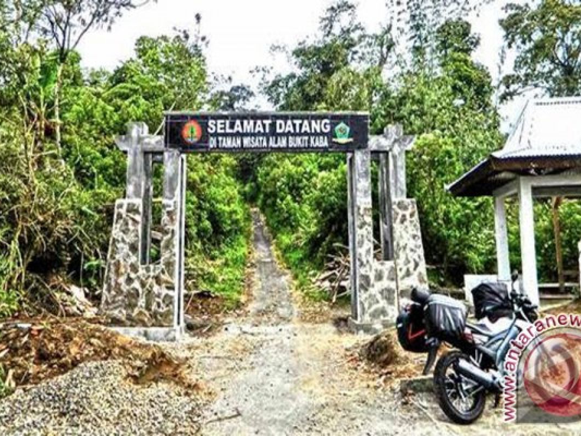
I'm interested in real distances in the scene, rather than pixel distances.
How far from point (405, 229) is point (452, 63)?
541 inches

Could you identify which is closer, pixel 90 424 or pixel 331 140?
pixel 90 424

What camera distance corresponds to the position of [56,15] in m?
12.2

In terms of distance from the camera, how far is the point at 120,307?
8.06 m

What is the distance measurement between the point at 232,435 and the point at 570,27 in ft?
74.7

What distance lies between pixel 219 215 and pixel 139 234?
24.6 ft

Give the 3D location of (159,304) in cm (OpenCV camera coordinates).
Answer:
(-208, 137, 804)

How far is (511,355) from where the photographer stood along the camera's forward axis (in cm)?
406

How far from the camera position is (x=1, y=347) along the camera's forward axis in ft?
17.8

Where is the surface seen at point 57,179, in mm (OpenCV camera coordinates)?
(-4060, -680, 8910)

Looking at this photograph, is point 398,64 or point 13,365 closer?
point 13,365

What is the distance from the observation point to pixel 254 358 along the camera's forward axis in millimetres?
6924

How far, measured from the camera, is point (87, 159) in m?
11.8

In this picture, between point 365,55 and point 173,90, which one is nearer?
point 173,90

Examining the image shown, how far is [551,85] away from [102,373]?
877 inches

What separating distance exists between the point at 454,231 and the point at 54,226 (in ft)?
27.0

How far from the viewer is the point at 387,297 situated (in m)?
8.11

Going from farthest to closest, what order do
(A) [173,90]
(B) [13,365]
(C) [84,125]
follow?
1. (A) [173,90]
2. (C) [84,125]
3. (B) [13,365]

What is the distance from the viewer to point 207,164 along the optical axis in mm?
15587

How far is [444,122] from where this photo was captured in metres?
15.3

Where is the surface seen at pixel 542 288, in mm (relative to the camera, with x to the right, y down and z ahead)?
(4890, 1371, 9693)

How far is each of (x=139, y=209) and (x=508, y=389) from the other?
620 centimetres

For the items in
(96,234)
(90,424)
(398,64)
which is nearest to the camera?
(90,424)
